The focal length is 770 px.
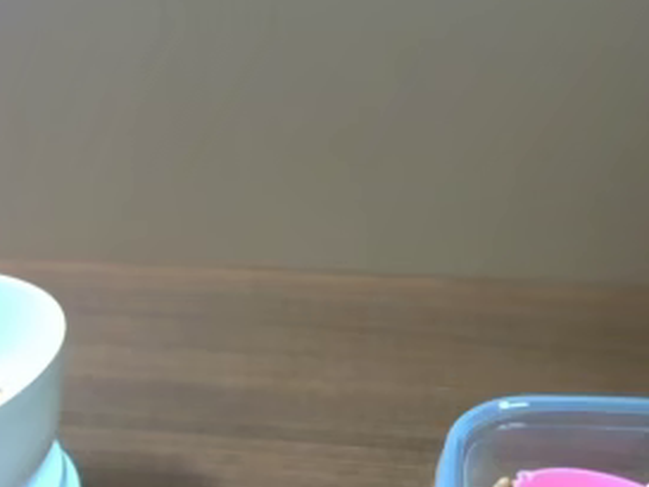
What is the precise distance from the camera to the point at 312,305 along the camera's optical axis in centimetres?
58.4

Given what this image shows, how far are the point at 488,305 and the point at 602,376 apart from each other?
0.119 m

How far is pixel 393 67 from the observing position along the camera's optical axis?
0.576 metres

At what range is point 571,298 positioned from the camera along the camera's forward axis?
1.919 ft

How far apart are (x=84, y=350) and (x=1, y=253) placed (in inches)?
7.86

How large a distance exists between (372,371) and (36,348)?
204 millimetres

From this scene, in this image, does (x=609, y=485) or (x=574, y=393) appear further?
(x=574, y=393)

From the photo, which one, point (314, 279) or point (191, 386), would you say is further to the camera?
point (314, 279)

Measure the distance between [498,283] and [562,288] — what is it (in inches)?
2.05

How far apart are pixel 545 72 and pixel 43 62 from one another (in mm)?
374

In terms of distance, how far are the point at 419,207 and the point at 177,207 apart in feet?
0.641

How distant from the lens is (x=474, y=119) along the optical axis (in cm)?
57.9

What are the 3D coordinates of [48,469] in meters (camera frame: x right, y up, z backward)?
(-0.119, -0.099, -0.348)

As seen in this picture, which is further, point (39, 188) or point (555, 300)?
point (39, 188)

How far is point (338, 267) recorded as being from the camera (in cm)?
64.1

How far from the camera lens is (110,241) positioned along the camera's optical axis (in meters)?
0.666

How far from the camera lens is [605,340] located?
0.522 meters

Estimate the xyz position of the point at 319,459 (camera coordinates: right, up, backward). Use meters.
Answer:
(-0.002, -0.117, -0.412)

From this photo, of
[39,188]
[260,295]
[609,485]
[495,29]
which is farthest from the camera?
[39,188]

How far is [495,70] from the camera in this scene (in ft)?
1.848

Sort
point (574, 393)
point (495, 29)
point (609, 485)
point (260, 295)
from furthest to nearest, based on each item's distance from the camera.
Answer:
1. point (260, 295)
2. point (495, 29)
3. point (574, 393)
4. point (609, 485)

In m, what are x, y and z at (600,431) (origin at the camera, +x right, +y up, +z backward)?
(0.121, -0.082, -0.320)

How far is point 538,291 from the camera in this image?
60.0 centimetres
